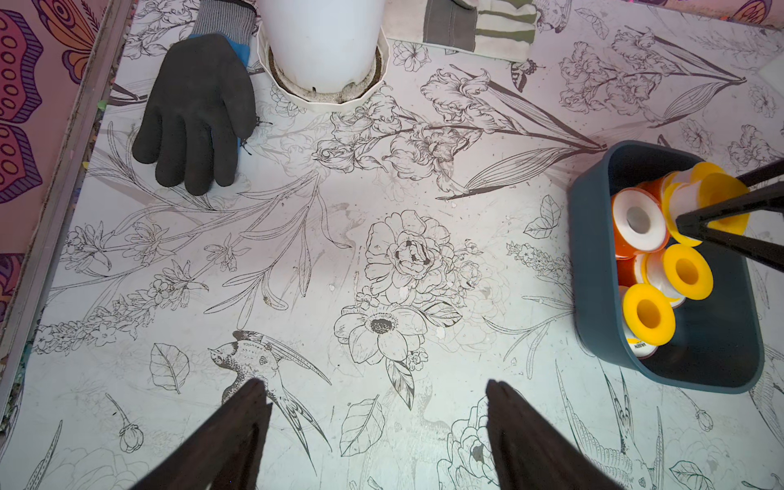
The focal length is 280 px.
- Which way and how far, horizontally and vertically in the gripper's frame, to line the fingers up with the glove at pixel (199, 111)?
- Left by 0.197 metres, up by 0.070 metres.
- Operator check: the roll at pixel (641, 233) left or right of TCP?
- Right.
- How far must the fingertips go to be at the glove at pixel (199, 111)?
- 0.340 metres.
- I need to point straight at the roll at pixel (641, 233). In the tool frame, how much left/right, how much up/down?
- Right by 0.293 metres, down by 0.044 metres.
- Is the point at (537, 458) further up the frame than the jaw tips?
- No.
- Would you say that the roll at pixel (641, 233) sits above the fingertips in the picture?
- Yes.
